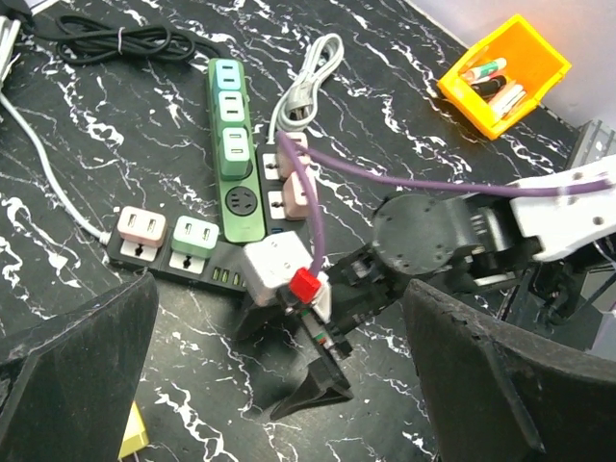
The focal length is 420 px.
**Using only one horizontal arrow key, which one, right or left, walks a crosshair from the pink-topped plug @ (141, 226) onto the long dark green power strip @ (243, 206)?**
right

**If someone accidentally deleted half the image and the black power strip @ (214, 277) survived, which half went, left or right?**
right

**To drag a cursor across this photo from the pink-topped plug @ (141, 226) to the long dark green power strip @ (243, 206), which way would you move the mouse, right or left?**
right

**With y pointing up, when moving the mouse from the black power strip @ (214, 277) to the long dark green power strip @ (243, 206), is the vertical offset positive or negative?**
positive

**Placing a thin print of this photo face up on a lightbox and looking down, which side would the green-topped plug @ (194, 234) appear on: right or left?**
left

